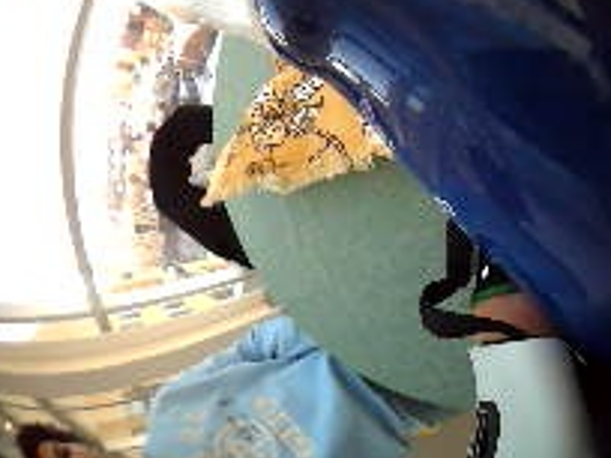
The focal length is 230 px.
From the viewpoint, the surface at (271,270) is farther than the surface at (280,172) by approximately 157 mm.
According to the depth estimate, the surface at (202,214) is 750 mm from the camera.
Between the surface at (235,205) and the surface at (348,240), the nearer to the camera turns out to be the surface at (348,240).
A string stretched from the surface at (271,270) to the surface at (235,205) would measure 155 mm.
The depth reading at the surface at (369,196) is 234 mm.
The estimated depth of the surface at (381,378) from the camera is 271 mm.
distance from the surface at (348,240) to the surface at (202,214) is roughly 628 mm
